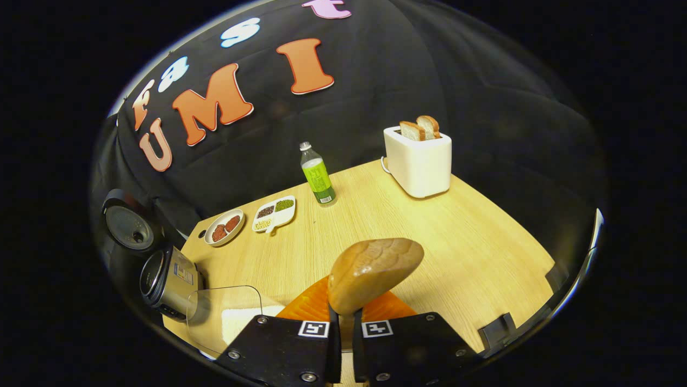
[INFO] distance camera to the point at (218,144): 24.0 inches
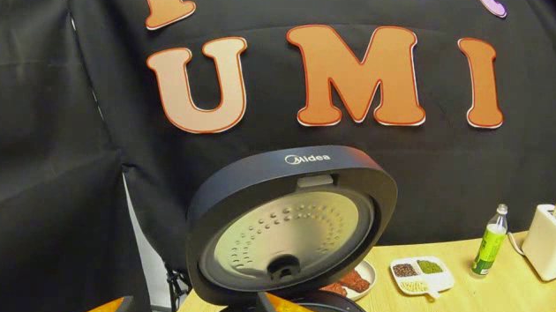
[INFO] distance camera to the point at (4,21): 17.0 inches
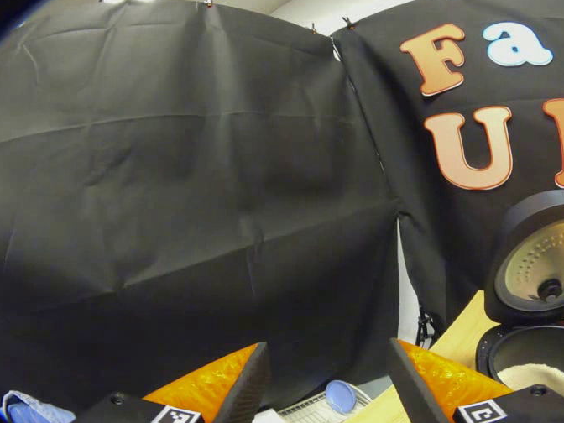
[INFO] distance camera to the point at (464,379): 2.9 inches
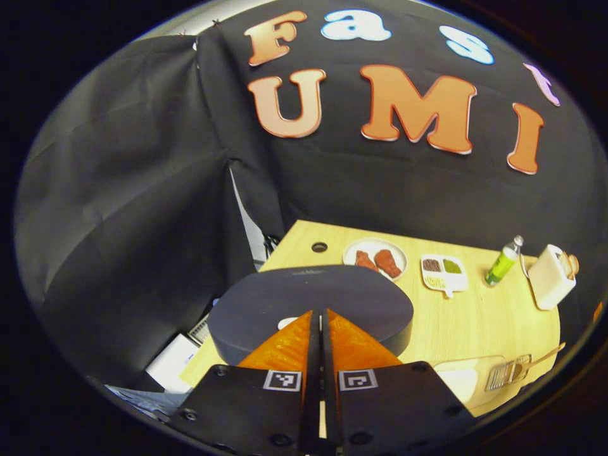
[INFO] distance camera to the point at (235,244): 45.9 inches
